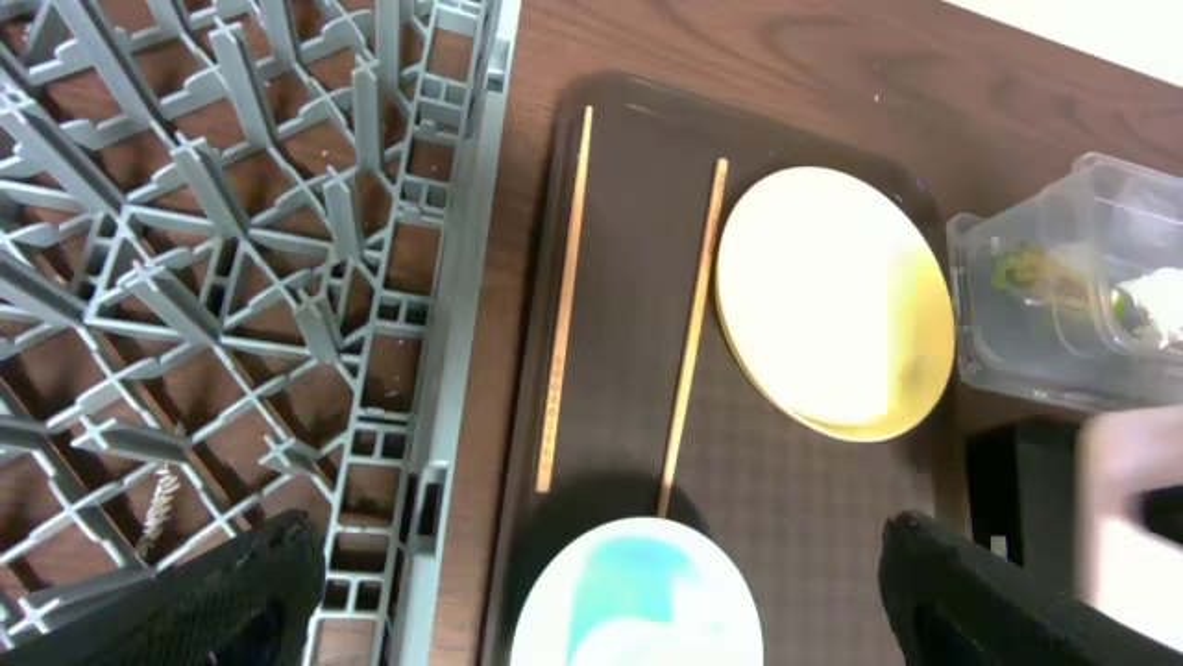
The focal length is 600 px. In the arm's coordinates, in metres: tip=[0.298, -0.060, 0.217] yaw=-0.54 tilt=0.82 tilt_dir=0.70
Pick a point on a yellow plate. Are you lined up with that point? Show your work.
Yellow plate: pixel (832, 293)
Going straight down, the gripper lands at: (443, 529)
Error right in the image ≈ 0.247 m
Error up in the image ≈ 0.154 m
Image right, in the arm's axes = (cos(yaw), sin(yaw)) = (cos(-0.54), sin(-0.54)) = (0.858, -0.514)
Image up, in the arm's axes = (-sin(yaw), cos(yaw)) = (0.514, 0.858)
Move = error right × image right + error up × image up = 0.247 × (0.858, -0.514) + 0.154 × (0.514, 0.858) = (0.291, 0.005) m
Target = tip + move = (0.298, -0.060) + (0.291, 0.005) = (0.589, -0.055) m
Length of the move = √(0.291² + 0.005²) = 0.291 m
Lined up (within 0.02 m)? 0.291 ≥ 0.02, so no
